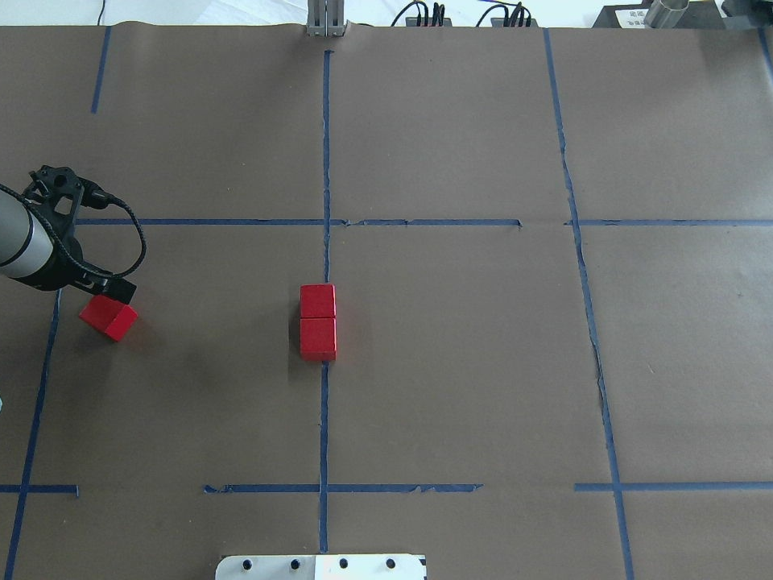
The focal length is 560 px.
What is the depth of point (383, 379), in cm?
80.7
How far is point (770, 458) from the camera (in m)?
0.777
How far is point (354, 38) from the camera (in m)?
1.027
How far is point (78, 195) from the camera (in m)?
0.629
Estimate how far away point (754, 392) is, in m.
0.807
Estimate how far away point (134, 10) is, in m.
1.192
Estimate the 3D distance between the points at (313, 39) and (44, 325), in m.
0.667
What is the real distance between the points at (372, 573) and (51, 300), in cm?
60.0
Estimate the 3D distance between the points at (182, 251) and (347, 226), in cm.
26.2
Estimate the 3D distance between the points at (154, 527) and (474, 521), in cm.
42.1
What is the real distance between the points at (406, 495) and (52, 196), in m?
0.573
